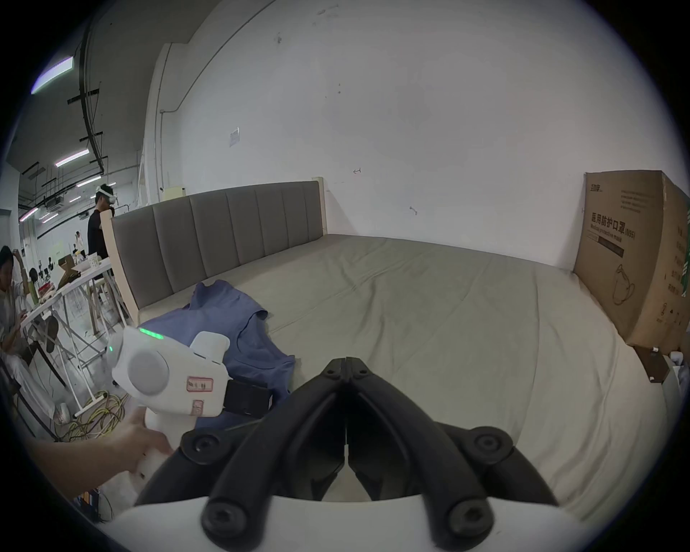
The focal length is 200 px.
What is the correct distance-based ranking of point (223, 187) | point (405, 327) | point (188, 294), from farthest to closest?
point (223, 187)
point (188, 294)
point (405, 327)

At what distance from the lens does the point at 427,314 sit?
17.01 inches

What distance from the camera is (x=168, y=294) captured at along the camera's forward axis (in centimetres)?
58.8

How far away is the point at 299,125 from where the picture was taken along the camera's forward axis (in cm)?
116.1

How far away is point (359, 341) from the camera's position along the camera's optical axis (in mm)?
372

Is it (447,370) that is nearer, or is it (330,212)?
(447,370)

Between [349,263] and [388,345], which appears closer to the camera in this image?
[388,345]

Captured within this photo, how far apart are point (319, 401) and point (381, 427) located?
0.026 m

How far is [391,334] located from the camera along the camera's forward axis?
1.261 feet

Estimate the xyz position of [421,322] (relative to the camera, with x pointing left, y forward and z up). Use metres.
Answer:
(-0.163, 0.409, -0.099)

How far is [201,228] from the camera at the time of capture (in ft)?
2.200

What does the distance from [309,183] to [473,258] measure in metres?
0.969

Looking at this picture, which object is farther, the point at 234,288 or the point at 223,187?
the point at 223,187

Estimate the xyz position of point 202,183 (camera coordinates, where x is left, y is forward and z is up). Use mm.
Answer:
(2025, 2252, 1315)

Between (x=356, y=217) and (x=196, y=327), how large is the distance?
1.033 meters

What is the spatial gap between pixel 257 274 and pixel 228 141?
76.33 inches

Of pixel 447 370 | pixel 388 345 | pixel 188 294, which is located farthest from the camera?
pixel 188 294

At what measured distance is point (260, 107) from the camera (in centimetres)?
126.5

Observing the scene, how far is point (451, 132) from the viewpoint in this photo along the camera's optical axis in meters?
0.731

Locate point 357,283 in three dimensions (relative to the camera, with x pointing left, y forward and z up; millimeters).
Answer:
(-38, 601, -22)

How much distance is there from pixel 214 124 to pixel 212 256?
2.283 metres

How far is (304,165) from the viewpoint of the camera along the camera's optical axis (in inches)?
49.95

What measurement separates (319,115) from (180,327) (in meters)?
1.368
